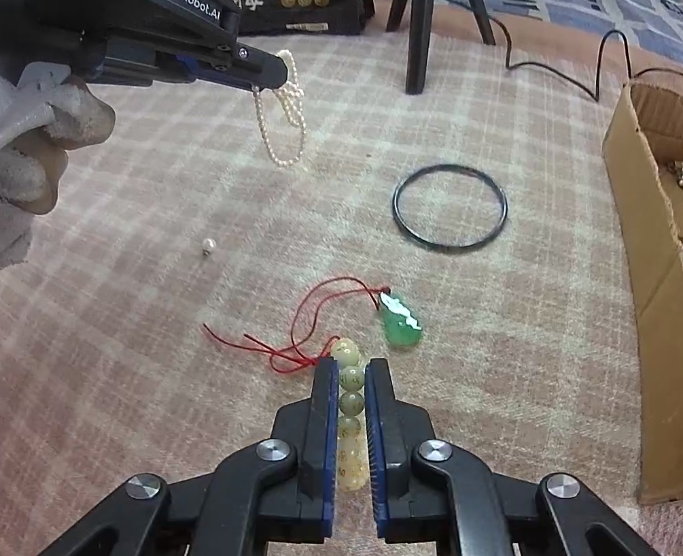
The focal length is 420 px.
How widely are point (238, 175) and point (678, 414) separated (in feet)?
0.965

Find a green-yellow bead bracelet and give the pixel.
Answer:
(349, 407)

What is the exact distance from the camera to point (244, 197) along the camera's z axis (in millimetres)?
270

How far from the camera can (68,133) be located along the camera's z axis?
12.6 centimetres

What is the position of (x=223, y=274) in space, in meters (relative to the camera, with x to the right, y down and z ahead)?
(-0.068, -0.002, 0.236)

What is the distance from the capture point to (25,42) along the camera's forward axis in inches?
3.68

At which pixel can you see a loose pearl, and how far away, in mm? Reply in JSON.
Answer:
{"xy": [208, 246], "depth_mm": 247}

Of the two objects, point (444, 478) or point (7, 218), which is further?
point (7, 218)

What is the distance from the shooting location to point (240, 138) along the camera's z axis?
306 mm

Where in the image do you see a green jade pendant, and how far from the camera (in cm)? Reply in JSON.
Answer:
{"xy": [401, 320], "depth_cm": 20.7}

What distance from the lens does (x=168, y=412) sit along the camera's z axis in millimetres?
192

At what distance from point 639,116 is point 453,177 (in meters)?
0.155

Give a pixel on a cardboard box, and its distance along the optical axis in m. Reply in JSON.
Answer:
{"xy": [673, 378], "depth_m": 0.136}

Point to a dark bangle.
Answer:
[448, 206]

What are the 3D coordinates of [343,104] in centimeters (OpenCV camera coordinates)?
(0.2, -14.0, 32.0)

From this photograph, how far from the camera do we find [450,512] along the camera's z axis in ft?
0.209

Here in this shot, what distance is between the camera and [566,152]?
0.269 metres

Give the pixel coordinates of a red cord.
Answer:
(300, 329)

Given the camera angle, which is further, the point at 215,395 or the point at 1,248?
the point at 215,395

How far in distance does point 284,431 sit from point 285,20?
44.1cm

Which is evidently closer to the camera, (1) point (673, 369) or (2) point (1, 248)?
(2) point (1, 248)

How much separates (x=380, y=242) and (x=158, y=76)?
150mm

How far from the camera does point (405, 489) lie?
0.075 meters
